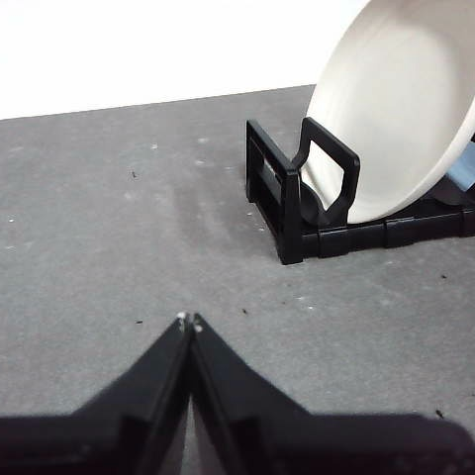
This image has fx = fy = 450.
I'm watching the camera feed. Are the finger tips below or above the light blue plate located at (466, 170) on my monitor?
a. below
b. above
a. below

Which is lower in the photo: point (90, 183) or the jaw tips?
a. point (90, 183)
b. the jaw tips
b. the jaw tips

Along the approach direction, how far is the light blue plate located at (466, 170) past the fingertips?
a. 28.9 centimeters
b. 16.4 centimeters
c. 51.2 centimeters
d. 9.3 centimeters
a. 28.9 centimeters

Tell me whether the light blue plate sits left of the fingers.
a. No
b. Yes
a. No

